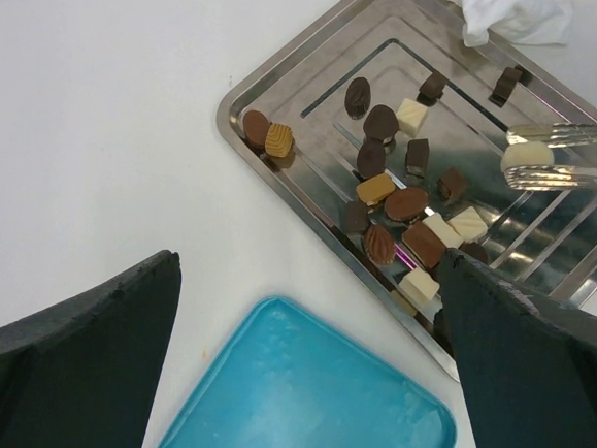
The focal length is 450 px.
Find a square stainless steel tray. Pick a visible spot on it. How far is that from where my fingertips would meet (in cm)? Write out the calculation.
Where the fingertips would meet: pixel (308, 257), depth ~ 14.9 cm
Square stainless steel tray: pixel (563, 235), depth ~ 37.1 cm
Ahead = object depth - fingertip depth = 37.1 - 14.9 = 22.2 cm
Right of the fingertips ~ 21.1 cm
Down from the fingertips ~ 1.0 cm
Distance = sqrt(ahead**2 + right**2 + down**2) = sqrt(22.2**2 + 21.1**2 + 1.0**2) = 30.6 cm
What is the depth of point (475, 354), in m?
0.12
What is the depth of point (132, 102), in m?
0.45
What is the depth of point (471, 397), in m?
0.12
